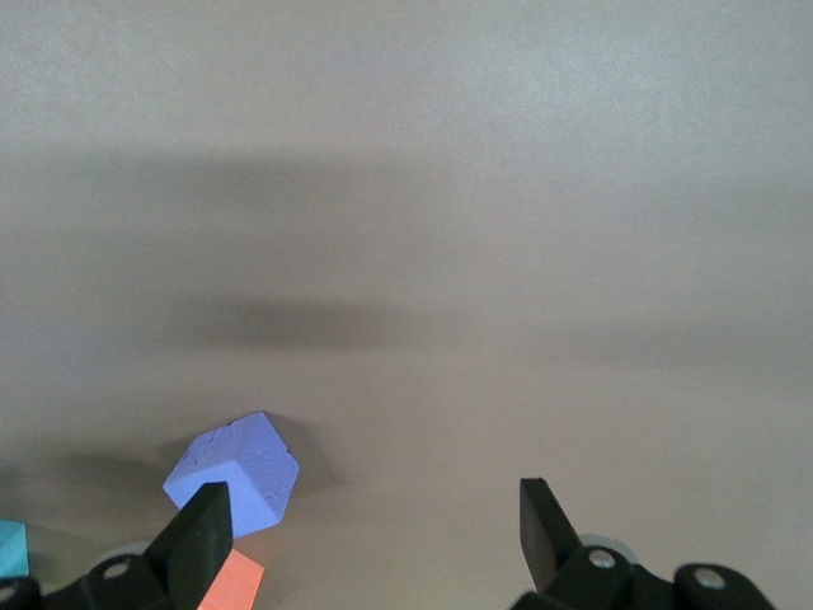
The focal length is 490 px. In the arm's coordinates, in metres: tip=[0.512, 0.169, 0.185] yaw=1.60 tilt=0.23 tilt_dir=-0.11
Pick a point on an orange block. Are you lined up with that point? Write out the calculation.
Orange block: at (229, 585)
Spot straight below the gripper: (399, 303)
Offset right in the picture ≈ -0.141 m
Offset up in the picture ≈ -0.229 m
Picture right, in the arm's axes = (cos(yaw), sin(yaw)) = (cos(1.60), sin(1.60)) = (-0.029, 1.000)
Picture up, in the arm's axes = (-sin(yaw), cos(yaw)) = (-1.000, -0.029)
Move = offset right * picture right + offset up * picture up = -0.141 * (-0.029, 1.000) + (-0.229) * (-1.000, -0.029) = (0.233, -0.134) m
Goal = tip + move = (0.512, 0.169) + (0.233, -0.134) = (0.745, 0.035) m
Length of the move = sqrt(0.233^2 + (-0.134)^2) = 0.269 m
Lined up (within 0.02 m)? 0.269 >= 0.02, so no
